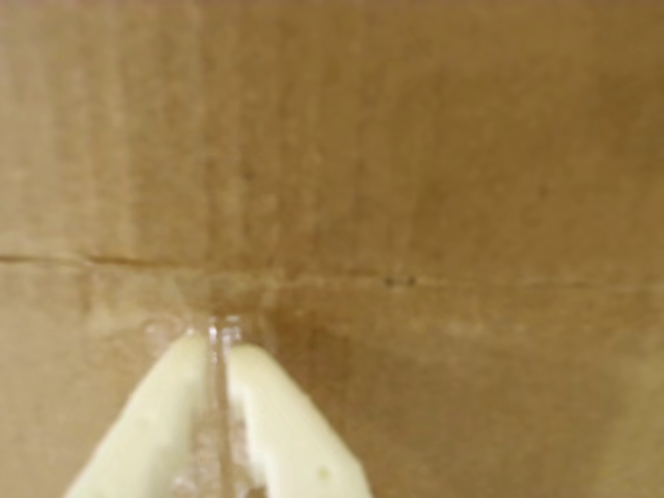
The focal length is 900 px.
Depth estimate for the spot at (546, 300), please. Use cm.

approximately 7.5 cm

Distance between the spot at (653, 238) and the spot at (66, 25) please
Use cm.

approximately 5.0 cm

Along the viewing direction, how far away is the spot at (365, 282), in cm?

approximately 7.5 cm

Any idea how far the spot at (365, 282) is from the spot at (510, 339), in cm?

approximately 1.3 cm

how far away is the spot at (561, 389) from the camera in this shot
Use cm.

approximately 7.7 cm

